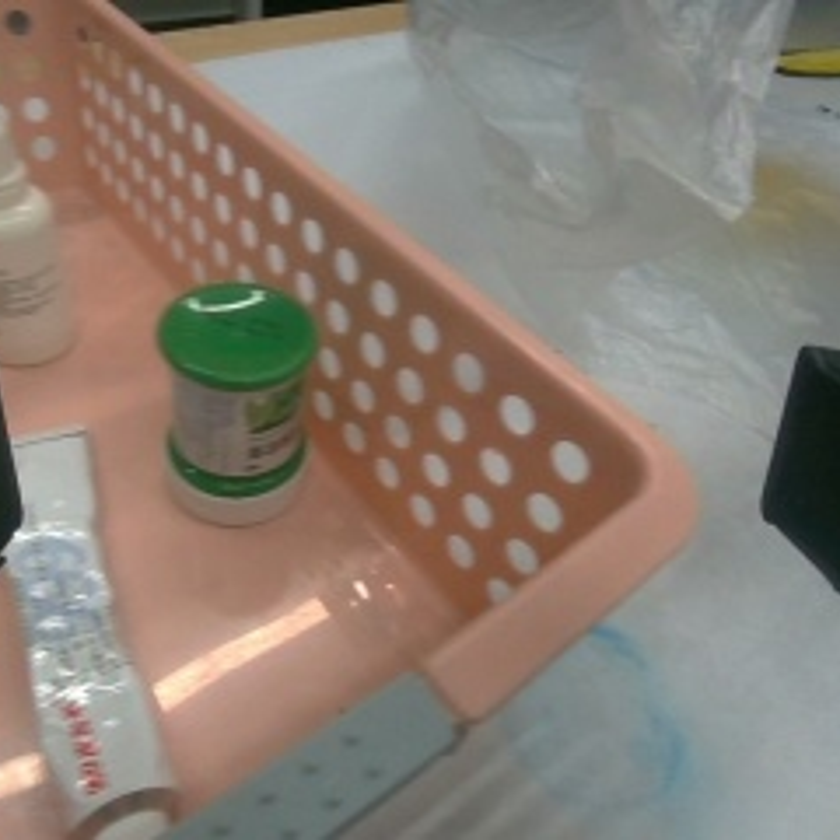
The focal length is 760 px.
The physical width of the green-capped jar comes out to 1.2 in.
A ruler laid along the green-capped jar would read about 2.5 in.
The camera is separated from the pink basket by 6.8 in.
The green-capped jar has a depth from the camera of 7.4 in.
